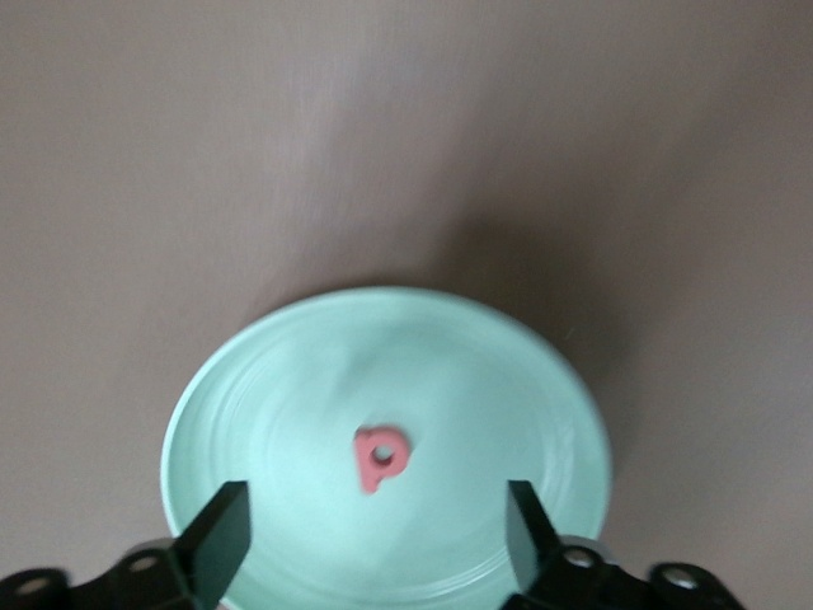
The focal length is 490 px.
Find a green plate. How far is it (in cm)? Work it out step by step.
Pixel: (489, 407)
Edges: (164, 448), (607, 448)
Size in the image = 607 − 164 = 443 px
Real size ≈ 18.8 cm
Distance = focal length × real size / size in the image = 490 × 18.8 / 443 = 20.8 cm
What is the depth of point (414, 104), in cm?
19.2
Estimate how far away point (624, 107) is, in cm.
19.2
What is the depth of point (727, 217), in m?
0.20
